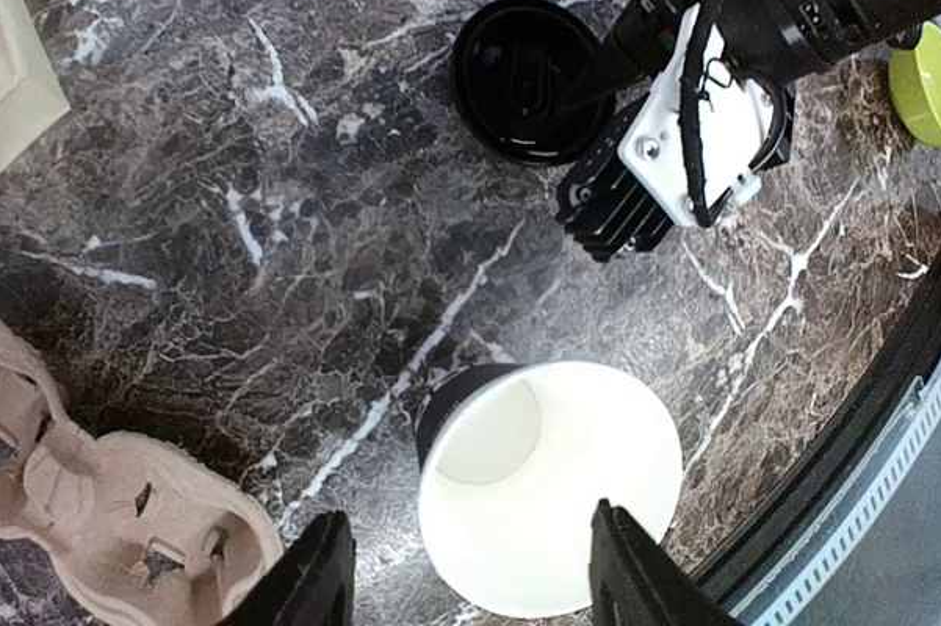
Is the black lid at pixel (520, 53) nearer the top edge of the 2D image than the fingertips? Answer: yes
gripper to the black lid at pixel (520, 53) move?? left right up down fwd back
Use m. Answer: right by 0.028 / up by 0.073 / forward by 0.225
